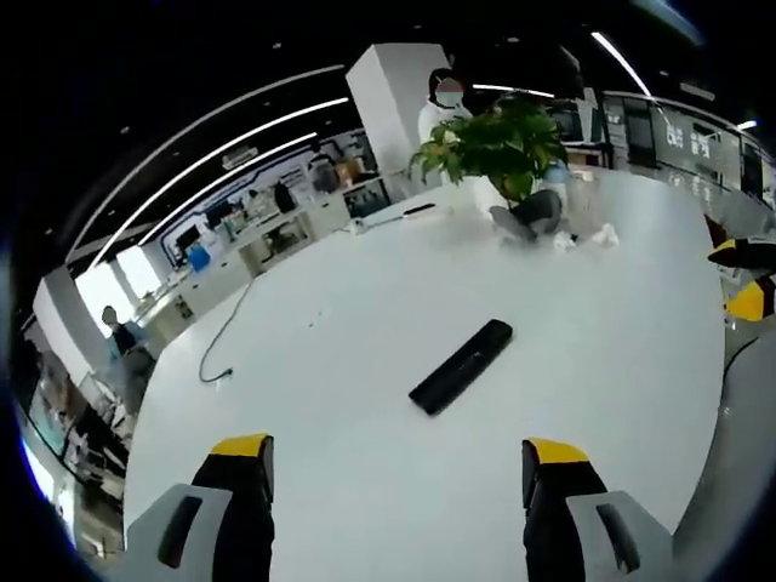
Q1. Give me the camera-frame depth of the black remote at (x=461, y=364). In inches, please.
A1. 11 in

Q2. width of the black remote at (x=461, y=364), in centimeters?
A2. 4 cm

